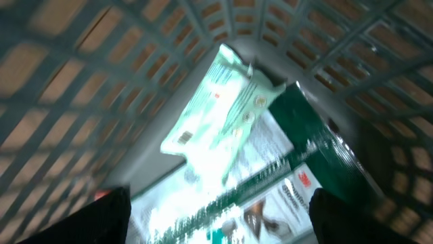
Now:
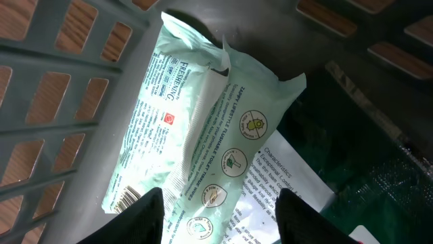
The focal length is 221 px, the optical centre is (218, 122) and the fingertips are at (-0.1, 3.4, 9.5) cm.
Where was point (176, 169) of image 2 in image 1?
[218, 120]
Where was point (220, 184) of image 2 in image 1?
[241, 126]
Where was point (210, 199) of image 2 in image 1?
[234, 133]
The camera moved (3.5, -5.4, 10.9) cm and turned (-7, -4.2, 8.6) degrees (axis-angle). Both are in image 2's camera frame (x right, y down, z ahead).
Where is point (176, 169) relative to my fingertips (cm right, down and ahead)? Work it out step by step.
Match in image 1: (218, 120)
Lens distortion: small
Without the rotation = (218, 120) rotated by (7, 4.2, -8.6) degrees = (232, 92)
Shift in y = 92 − 169 = -77 px
Pixels from centre = 92 − 122 = -30 px
Depth = (focal length × move down − pixels from centre × move ahead) ÷ shift = (221 × (-5.4) − (-30) × 10.9) ÷ (-77) = (-1193.4 − (-327)) ÷ (-77) = -866.4 ÷ (-77) = 11.3 cm
Right of the camera = (x − centre x) × depth ÷ focal length = (176 − 218) × 11.3 ÷ 221 = -2.1 cm
Down from the camera = (y − centre y) × depth ÷ focal length = (169 − 122) × 11.3 ÷ 221 = 2.4 cm
From the fingertips = (right, down, depth) − fingertips = (-2.1, 2.4, 11.3) − (-0.1, 3.4, 9.5) = (-2.0, -1.0, 1.8) cm
Between the fingers? no
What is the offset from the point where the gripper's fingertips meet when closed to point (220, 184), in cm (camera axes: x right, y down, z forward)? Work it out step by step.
Match in image 1: (241, 126)
Lens distortion: small
Without the rotation = (241, 126) rotated by (7, 4.2, -8.6) degrees = (256, 94)
Shift in y = 94 − 184 = -90 px
Pixels from centre = 94 − 122 = -28 px
Depth = (focal length × move down − pixels from centre × move ahead) ÷ shift = (221 × (-5.4) − (-28) × 10.9) ÷ (-90) = (-1193.4 − (-305.2)) ÷ (-90) = -888.2 ÷ (-90) = 9.9 cm
Right of the camera = (x − centre x) × depth ÷ focal length = (220 − 218) × 9.9 ÷ 221 = 0.1 cm
Down from the camera = (y − centre y) × depth ÷ focal length = (184 − 122) × 9.9 ÷ 221 = 2.8 cm
From the fingertips = (right, down, depth) − fingertips = (0.1, 2.8, 9.9) − (-0.1, 3.4, 9.5) = (0.2, -0.6, 0.4) cm
Between the fingers? maybe
